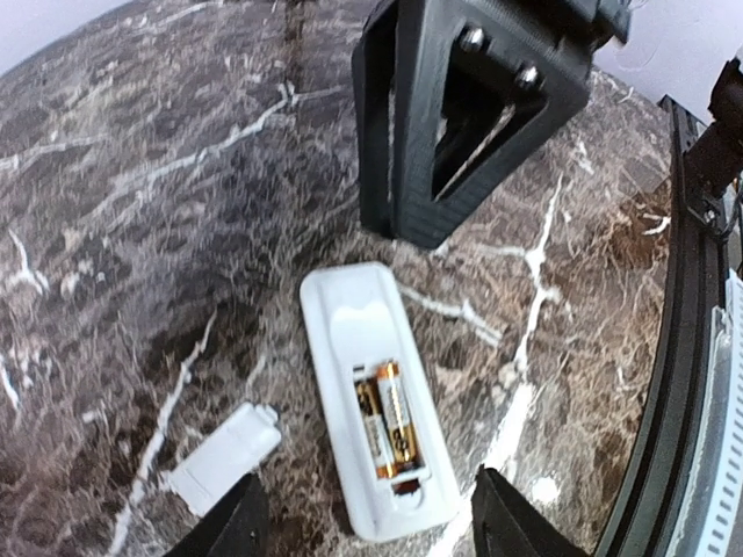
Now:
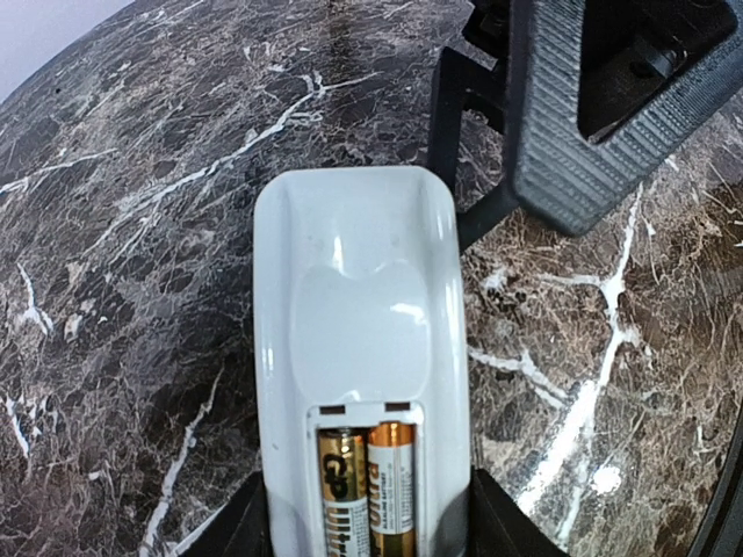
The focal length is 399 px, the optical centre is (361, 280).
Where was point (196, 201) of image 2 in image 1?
[188, 181]
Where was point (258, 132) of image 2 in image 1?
[241, 128]
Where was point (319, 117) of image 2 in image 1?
[293, 119]
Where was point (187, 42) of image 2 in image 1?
[171, 49]
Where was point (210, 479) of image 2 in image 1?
[204, 408]
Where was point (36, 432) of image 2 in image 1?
[27, 382]
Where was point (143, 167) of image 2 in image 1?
[136, 151]
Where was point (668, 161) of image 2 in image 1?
[584, 166]
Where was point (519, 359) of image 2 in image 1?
[461, 306]
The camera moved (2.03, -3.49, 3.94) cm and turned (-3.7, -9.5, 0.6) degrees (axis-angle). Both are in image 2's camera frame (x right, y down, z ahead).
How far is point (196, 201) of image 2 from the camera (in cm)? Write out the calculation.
Match in image 1: (188, 181)
Lens distortion: too large to triangulate
Depth ~ 21.2 cm
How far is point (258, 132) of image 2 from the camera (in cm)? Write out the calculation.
Match in image 1: (241, 128)
Lens distortion: too large to triangulate
Depth ~ 23.3 cm
